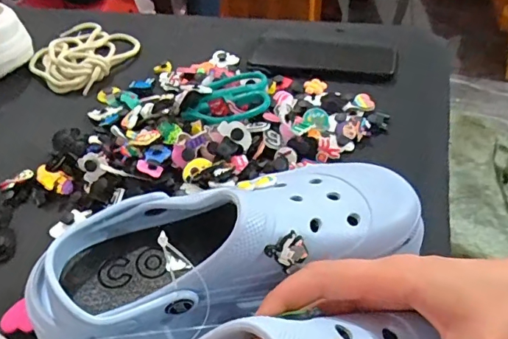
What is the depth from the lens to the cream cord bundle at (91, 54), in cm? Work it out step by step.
Edges: (53, 92), (128, 34)
Physical size parallel to the image plane ≈ 11.8 cm
Apparent size = √((128 - 53)² + (92 - 34)²) = 95 px
Focal length ≈ 460 px
Distance = focal length × physical size / apparent size = 460 × 11.8 / 95 = 57.1 cm
